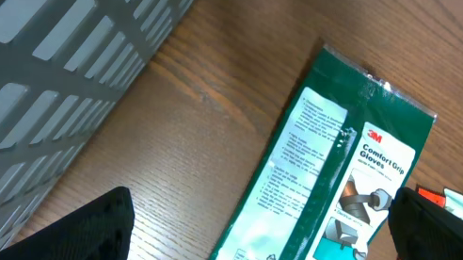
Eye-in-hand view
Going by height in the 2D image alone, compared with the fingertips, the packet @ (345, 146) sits higher.
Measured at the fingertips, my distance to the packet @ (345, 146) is 21 cm.
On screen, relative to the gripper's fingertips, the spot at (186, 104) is higher.
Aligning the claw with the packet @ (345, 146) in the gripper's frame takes 8 cm right and 10 cm down.
